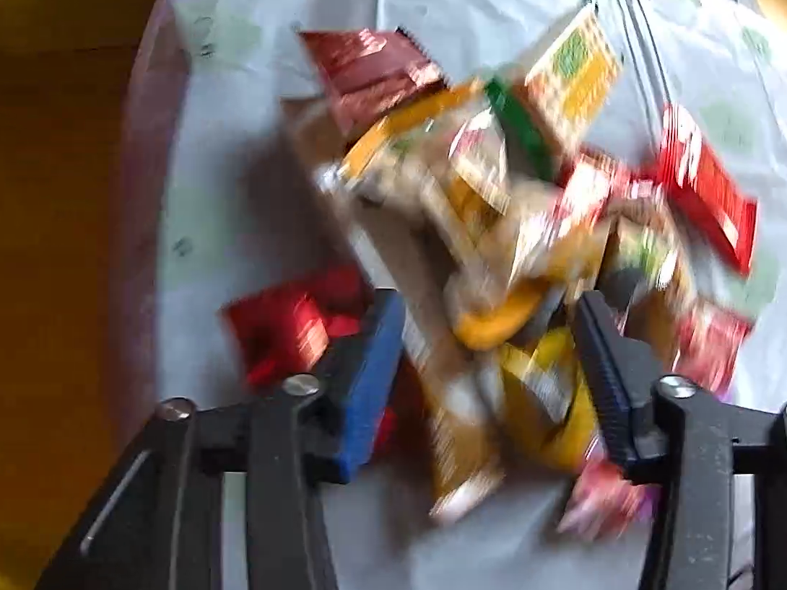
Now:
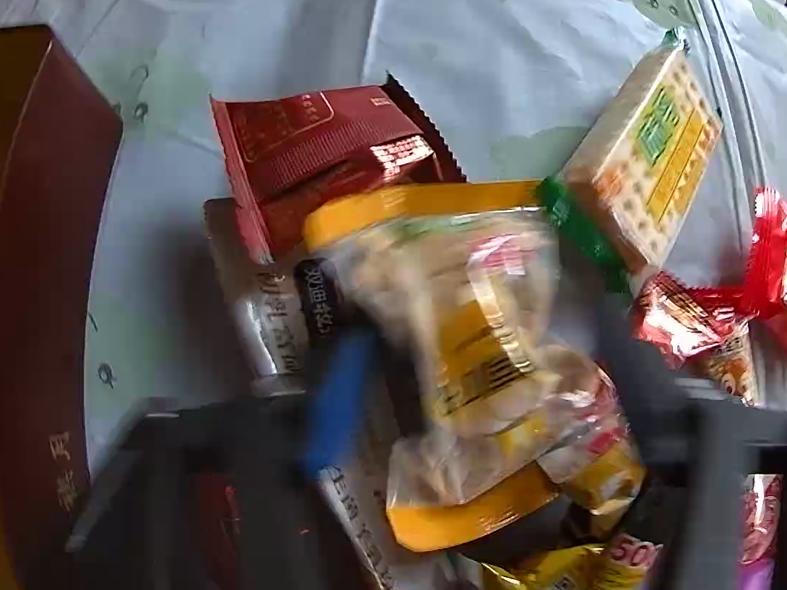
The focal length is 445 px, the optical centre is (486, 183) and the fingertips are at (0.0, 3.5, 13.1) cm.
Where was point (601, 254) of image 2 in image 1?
[533, 136]
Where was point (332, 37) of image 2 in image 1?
[350, 0]
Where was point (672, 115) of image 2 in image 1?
[582, 50]
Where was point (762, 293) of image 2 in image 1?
[672, 179]
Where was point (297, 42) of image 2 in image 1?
[323, 4]
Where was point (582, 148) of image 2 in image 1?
[519, 67]
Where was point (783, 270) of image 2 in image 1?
[687, 165]
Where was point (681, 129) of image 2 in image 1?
[589, 59]
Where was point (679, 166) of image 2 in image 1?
[587, 84]
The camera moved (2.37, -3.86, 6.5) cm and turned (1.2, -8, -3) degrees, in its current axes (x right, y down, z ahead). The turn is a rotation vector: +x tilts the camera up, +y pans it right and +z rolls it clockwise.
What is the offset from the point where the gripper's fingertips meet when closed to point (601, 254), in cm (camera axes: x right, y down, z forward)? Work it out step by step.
In image 1: (533, 136)
Lens distortion: small
With the camera's turn undone = (533, 136) rotated by (-1.2, 8, 3) degrees = (599, 149)
Shift in y = 149 - 254 = -105 px
Pixels from centre = 149 - 183 = -34 px
Depth = (focal length * move down - pixels from centre * move ahead) / shift = (445 * (-3.86) - (-34) * 6.5) / (-105) = (-1717.7 - (-221)) / (-105) = -1496.7 / (-105) = 14.3 cm
Right of the camera = (x - centre x) * depth / focal length = (601 - 486) * 14.3 / 445 = 3.7 cm
Down from the camera = (y - centre y) * depth / focal length = (254 - 183) * 14.3 / 445 = 2.3 cm
From the fingertips = (right, down, depth) - fingertips = (3.7, 2.3, 14.3) - (0.0, 3.5, 13.1) = (3.7, -1.2, 1.2) cm
Between the fingers? maybe
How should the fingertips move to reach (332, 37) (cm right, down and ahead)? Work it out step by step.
In image 1: (350, 0)
Lens distortion: noticeable, but triangulation still works here
With the camera's turn undone = (350, 0) rotated by (-1.2, 8, 3) degrees = (425, 11)
Shift in x = 425 - 332 = 93 px
Pixels from centre = 425 - 486 = -61 px
Depth = (focal length * move right - pixels from centre * move ahead) / shift = (445 * 2.37 - (-61) * 6.5) / 93 = (1054.65 - (-396.5)) / 93 = 1451.15 / 93 = 15.6 cm
Right of the camera ≈ -5.9 cm
Down from the camera ≈ -5.6 cm
From the fingertips = (right, down, depth) - fingertips = (-5.9, -5.6, 15.6) - (0.0, 3.5, 13.1) = (-5.9, -9.1, 2.5) cm
Between the fingers? no
